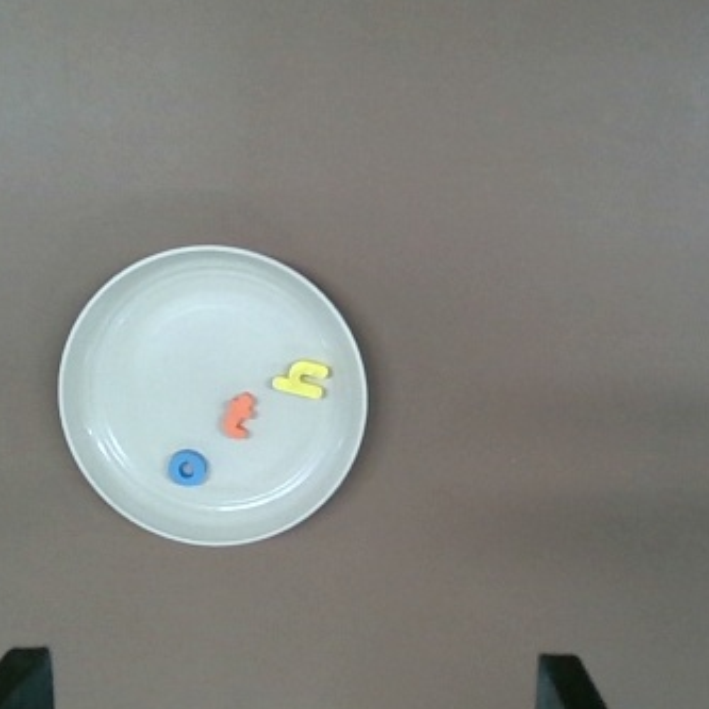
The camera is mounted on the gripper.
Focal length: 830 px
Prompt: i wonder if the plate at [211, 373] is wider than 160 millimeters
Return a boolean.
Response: true

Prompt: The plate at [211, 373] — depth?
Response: ~0.549 meters

